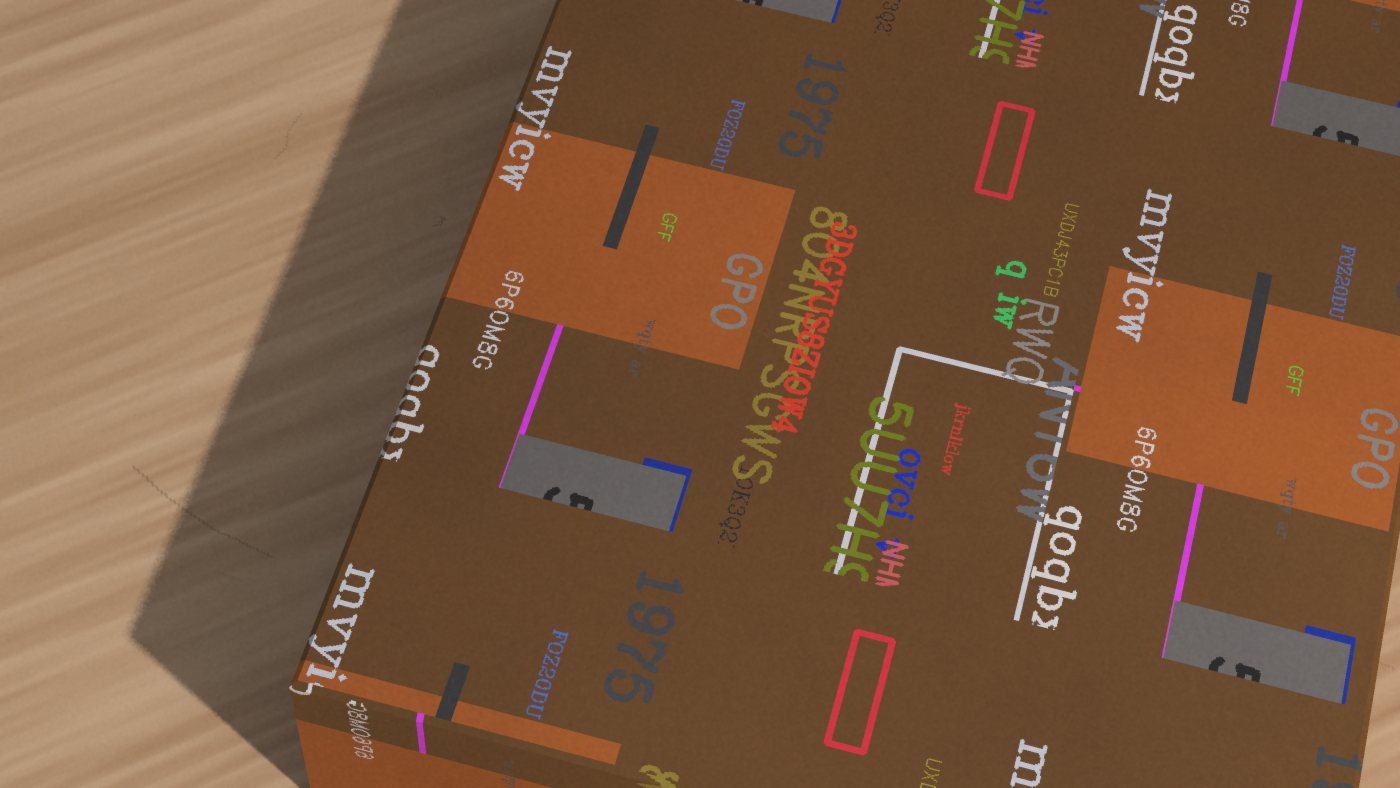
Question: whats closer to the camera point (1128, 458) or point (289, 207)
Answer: point (1128, 458)

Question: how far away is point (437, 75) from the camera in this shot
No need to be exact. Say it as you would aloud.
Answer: forty-two centimetres

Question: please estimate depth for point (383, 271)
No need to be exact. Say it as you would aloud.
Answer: forty centimetres

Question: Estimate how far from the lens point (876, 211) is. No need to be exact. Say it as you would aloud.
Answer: thirty-seven centimetres

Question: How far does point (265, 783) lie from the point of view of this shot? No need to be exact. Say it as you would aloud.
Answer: thirty-six centimetres

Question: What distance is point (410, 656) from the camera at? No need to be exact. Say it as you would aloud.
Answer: thirty-three centimetres

